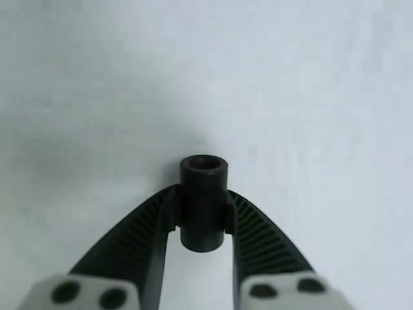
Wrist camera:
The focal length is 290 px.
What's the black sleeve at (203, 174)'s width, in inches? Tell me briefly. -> Maybe 0.8 in.
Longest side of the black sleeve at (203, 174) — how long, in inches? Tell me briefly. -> Probably 1.6 in.
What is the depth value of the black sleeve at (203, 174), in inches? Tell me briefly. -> Approximately 4.3 in.
